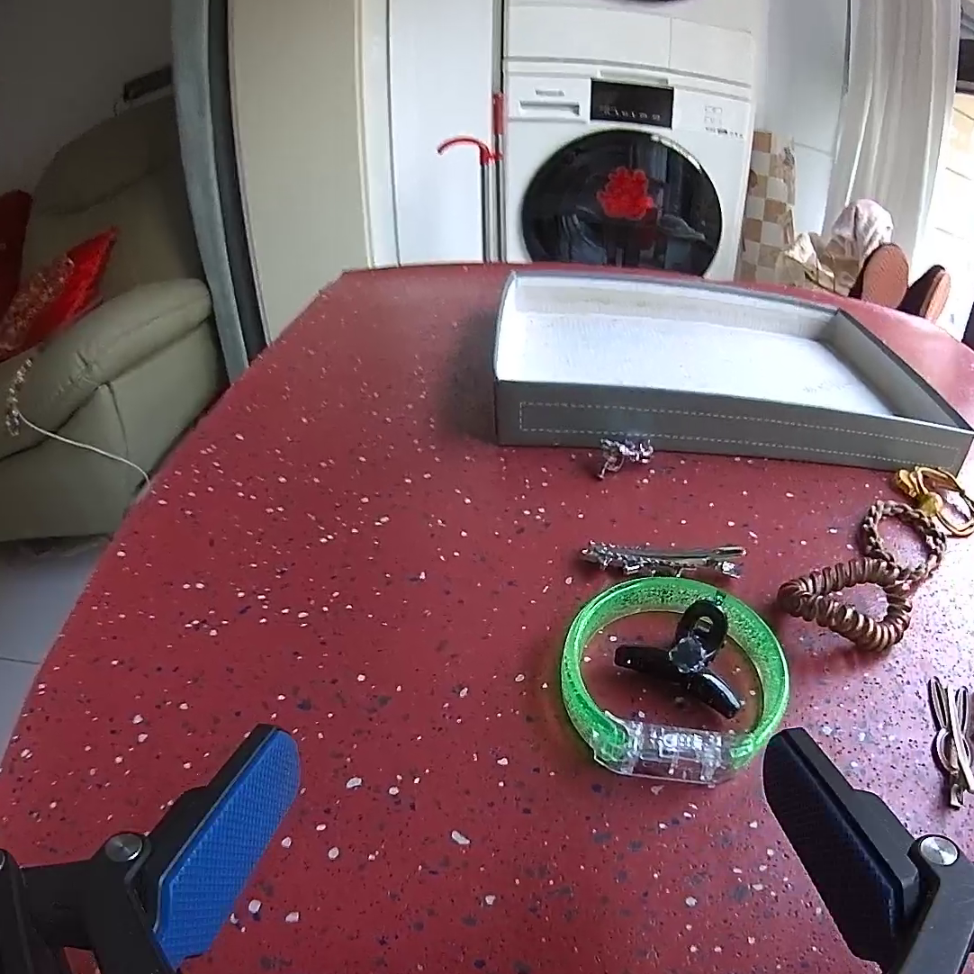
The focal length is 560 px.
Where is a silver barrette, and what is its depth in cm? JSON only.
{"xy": [662, 560], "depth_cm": 21.0}
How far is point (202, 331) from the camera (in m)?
1.00
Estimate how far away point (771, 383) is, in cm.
33.3
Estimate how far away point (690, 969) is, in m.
0.11
